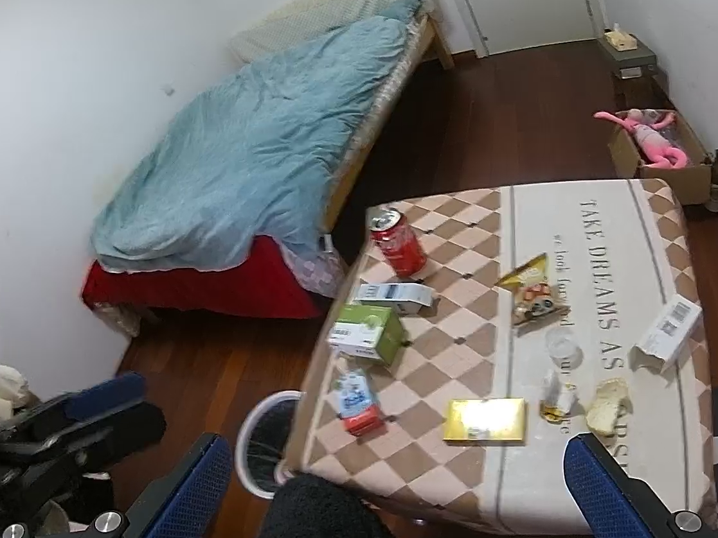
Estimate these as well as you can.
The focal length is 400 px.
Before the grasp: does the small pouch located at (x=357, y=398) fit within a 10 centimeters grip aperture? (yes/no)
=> Yes.
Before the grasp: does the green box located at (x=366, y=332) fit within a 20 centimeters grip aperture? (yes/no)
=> Yes.
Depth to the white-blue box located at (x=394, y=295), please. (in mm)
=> Around 621 millimeters.
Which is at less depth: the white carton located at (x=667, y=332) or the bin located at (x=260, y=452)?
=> The white carton.
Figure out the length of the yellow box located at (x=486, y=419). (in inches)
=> Around 4.5 inches.
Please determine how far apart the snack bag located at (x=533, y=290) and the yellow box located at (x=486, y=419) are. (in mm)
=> Around 195 millimeters.
